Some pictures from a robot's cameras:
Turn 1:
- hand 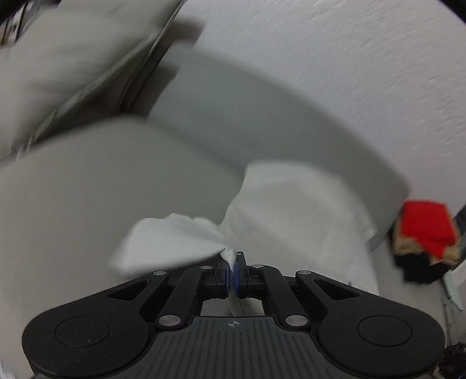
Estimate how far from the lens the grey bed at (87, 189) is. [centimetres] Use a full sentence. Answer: Relative to the camera, the grey bed at (87, 189) sits at a depth of 30.3 centimetres.
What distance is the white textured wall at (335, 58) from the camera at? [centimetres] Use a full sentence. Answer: Along the camera's viewing axis, the white textured wall at (335, 58) is 52.1 centimetres out.
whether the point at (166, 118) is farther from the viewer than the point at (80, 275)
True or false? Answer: True.
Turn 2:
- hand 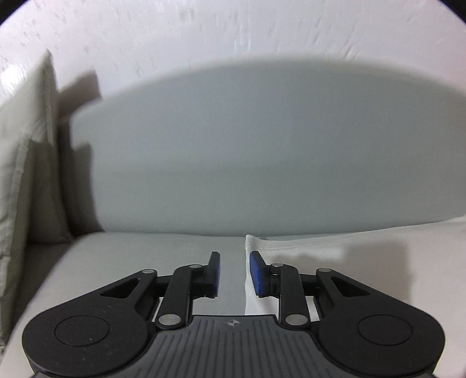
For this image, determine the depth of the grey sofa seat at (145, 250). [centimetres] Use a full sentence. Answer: Along the camera's viewing axis, the grey sofa seat at (145, 250) is 33.8 centimetres out.
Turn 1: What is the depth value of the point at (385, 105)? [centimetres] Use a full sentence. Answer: The point at (385, 105) appears at a camera distance of 53.4 centimetres.
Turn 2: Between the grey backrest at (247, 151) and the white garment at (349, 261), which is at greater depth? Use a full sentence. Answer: Comparing the white garment at (349, 261) and the grey backrest at (247, 151), the more distant object is the grey backrest.
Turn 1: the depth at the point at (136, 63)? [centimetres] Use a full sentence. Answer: From the look of it, the point at (136, 63) is 49.2 centimetres from the camera.
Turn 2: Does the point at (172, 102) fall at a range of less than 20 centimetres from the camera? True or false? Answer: False.
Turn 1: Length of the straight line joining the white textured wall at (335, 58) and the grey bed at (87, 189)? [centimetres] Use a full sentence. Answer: The distance of the white textured wall at (335, 58) from the grey bed at (87, 189) is about 74.7 centimetres.
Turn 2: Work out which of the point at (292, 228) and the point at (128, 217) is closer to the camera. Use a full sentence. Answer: Of the point at (292, 228) and the point at (128, 217), the lower depth value goes to the point at (292, 228).
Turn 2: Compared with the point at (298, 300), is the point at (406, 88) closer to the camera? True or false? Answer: False.
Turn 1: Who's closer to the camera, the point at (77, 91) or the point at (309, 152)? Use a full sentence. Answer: Measured from the camera, the closer of the point at (77, 91) and the point at (309, 152) is the point at (77, 91).
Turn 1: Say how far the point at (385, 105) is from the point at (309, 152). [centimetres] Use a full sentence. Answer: Measured point to point, the point at (385, 105) and the point at (309, 152) are 34.6 centimetres apart.
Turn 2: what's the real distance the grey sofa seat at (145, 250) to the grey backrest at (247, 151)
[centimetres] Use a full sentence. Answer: The real-world distance between the grey sofa seat at (145, 250) and the grey backrest at (247, 151) is approximately 24.2 centimetres.
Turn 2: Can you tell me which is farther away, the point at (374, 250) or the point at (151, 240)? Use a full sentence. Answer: Measured from the camera, the farther of the point at (374, 250) and the point at (151, 240) is the point at (151, 240).
